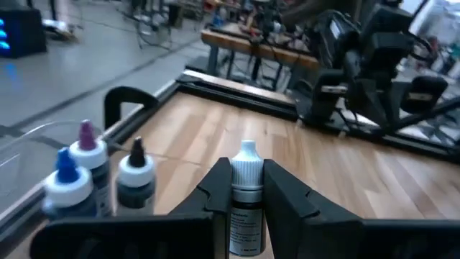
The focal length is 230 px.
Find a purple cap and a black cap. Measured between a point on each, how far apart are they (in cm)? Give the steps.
Purple cap: at (89, 147), depth ≈ 18.8 cm
Black cap: at (136, 155), depth ≈ 18.9 cm
Difference across the image ≈ 3.9 cm
Depth difference = 18.9 - 18.8 = 0.1 cm
Straight-line distance = √(difference across the image² + depth difference²) = √(3.9² + 0.1²) = 3.9 cm
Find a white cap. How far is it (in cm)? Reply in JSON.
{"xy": [245, 198], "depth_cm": 9.6}
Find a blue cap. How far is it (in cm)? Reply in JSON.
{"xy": [67, 179], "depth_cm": 15.5}
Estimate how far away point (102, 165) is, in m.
0.196
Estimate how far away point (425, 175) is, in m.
0.514
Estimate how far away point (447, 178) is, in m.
0.525
